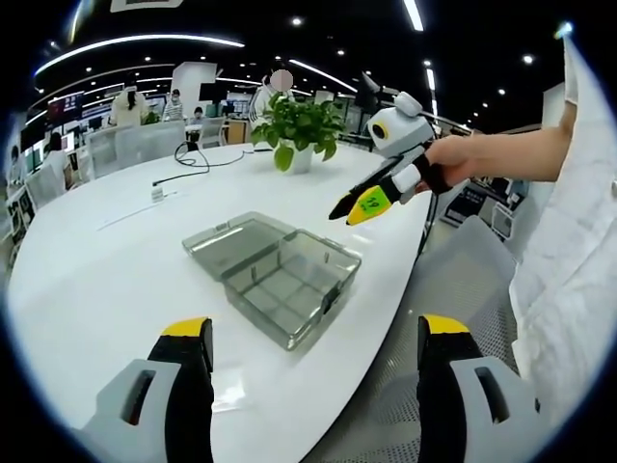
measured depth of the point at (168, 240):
31.8 centimetres
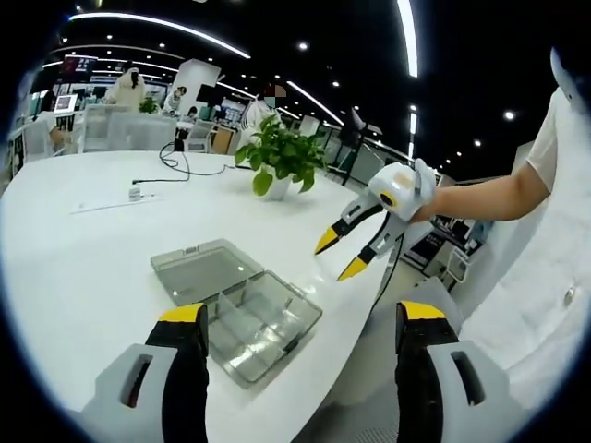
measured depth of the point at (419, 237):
98.3 centimetres
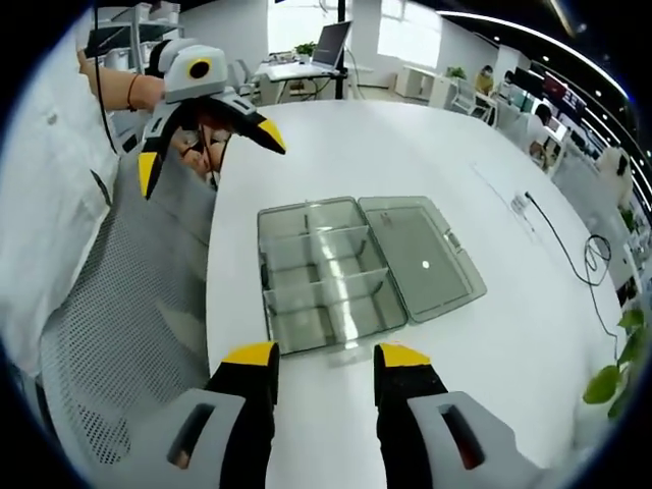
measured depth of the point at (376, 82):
374.2 centimetres
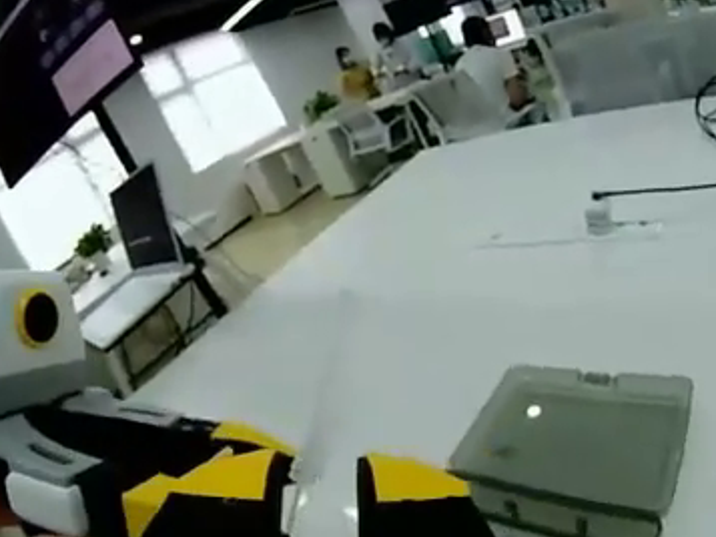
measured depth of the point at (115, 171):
421.0 centimetres
